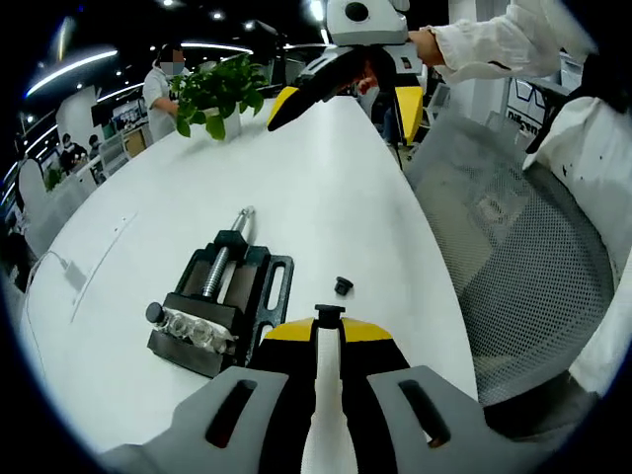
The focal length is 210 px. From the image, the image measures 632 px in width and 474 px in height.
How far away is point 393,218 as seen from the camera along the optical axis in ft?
0.980

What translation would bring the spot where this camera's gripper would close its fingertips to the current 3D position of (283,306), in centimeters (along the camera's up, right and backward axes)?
(-1.5, -4.3, -7.6)

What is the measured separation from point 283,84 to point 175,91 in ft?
5.163

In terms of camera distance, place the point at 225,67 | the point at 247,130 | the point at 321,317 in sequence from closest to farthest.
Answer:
1. the point at 321,317
2. the point at 225,67
3. the point at 247,130

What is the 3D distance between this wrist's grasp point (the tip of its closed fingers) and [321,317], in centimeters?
0.9

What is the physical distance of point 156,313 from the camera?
0.114 m

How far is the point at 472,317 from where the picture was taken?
186 mm

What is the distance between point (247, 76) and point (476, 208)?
2.337 ft

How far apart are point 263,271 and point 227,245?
0.153ft

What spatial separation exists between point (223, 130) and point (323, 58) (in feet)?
1.715

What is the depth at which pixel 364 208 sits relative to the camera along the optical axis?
31.6cm

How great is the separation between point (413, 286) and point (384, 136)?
2.898 meters

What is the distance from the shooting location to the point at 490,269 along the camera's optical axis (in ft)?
0.633

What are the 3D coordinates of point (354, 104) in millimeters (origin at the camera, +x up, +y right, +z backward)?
(845, 197, -1200)

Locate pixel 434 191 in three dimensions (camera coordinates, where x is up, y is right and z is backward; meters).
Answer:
(0.070, 0.191, -0.324)

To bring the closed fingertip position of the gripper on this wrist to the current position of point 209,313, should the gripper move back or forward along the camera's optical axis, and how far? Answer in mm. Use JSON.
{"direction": "forward", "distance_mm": 24}

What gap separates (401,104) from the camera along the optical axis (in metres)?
0.120

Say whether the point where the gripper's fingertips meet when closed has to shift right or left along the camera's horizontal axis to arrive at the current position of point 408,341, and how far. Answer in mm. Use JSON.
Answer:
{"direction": "right", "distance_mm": 75}

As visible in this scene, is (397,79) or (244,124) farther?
(244,124)

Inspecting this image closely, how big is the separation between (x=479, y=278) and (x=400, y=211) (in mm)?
159

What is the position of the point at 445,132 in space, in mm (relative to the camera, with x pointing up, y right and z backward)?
(181, 224, -307)

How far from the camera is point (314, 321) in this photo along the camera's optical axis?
107mm

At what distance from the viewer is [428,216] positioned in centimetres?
32.4

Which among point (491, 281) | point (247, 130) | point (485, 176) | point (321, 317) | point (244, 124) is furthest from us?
point (244, 124)

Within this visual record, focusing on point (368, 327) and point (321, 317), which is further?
point (321, 317)

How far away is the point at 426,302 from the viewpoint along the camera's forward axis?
195 mm

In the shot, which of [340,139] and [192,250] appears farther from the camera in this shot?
[340,139]
